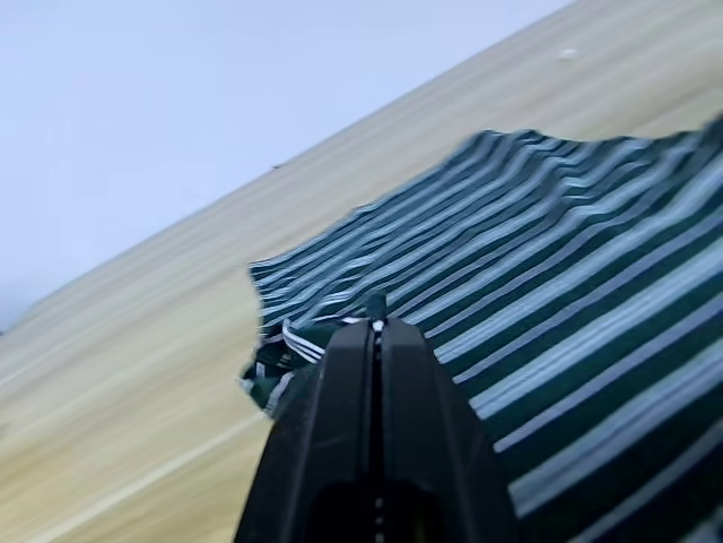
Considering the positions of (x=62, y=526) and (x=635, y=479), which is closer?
(x=635, y=479)

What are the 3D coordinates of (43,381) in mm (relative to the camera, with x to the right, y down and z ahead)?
(-332, 89, 348)

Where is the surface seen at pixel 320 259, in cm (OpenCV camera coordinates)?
(-4.4, -3.2, 31.7)

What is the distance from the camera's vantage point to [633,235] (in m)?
0.190

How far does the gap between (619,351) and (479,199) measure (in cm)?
17.2

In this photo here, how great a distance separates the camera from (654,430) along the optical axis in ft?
0.397

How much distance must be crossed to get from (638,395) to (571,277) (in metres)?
0.073

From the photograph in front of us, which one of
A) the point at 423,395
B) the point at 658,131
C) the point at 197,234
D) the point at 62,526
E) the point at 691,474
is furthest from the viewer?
the point at 197,234

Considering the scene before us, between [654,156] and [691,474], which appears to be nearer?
[691,474]

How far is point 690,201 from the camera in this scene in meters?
0.190

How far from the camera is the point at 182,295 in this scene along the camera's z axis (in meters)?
0.375

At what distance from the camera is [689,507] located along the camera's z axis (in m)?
0.101

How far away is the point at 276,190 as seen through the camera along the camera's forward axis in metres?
0.513

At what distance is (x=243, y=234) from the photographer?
17.50 inches

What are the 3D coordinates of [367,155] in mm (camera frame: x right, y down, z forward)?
(1, -197, 484)

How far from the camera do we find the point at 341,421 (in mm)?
60

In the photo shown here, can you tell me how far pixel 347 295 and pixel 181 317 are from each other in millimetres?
187

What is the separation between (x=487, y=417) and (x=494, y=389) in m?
0.014

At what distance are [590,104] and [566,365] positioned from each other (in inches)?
12.20

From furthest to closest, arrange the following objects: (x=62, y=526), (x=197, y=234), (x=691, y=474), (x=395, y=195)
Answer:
1. (x=197, y=234)
2. (x=395, y=195)
3. (x=62, y=526)
4. (x=691, y=474)

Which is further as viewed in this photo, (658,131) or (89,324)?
(89,324)

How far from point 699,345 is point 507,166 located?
0.693 ft

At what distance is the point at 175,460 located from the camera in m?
0.193
